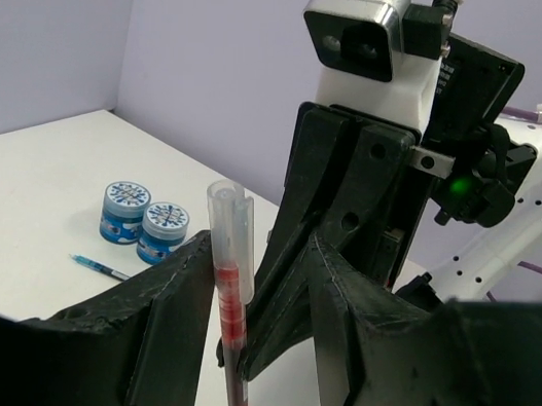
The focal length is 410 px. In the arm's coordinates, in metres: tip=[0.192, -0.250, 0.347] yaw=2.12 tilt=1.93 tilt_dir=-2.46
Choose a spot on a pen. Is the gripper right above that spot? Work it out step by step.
Pen: at (229, 208)
Where the gripper would land: below the image
Gap right in the image ≈ -0.016 m
Gap up in the image ≈ -0.016 m (measured in the arm's xy plane; from this camera angle, the point appears above the landing spot)
Image right, in the arm's axes = (cos(yaw), sin(yaw)) = (cos(2.12), sin(2.12)) = (-0.522, 0.853)
Image up, in the arm's axes = (-sin(yaw), cos(yaw)) = (-0.853, -0.522)
Move = gap right · image right + gap up · image up = -0.016 · (-0.522, 0.853) + (-0.016) · (-0.853, -0.522) = (0.022, -0.005) m
Goal = tip + move = (0.192, -0.250) + (0.022, -0.005) = (0.214, -0.255) m
Length of the move = √(0.022² + (-0.005)²) = 0.023 m
Lined up (within 0.02 m)? 0.023 ≥ 0.02, so no
